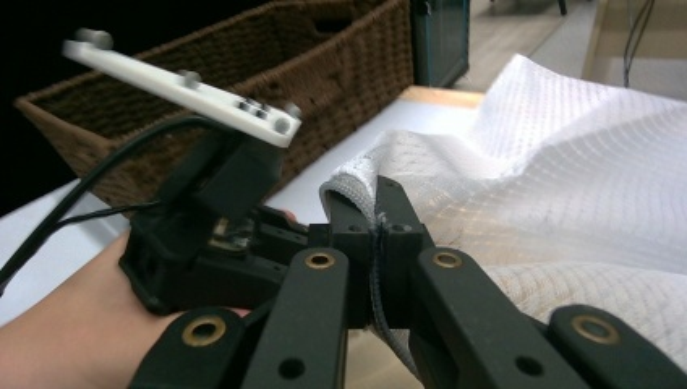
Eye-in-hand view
[INFO] measured depth of the surface at (192, 305): 5 in
[INFO] shallower of the surface at (360, 245) and the surface at (376, 177): The surface at (360, 245)
[INFO] estimated 3D distance, the surface at (192, 305) to the surface at (112, 91): 16 in
[INFO] the surface at (401, 286) camera range: 3 in
[INFO] camera-to-surface at (112, 91) distance: 17 in
[INFO] the surface at (292, 234) rearward offset from the surface at (482, 290): 5 in
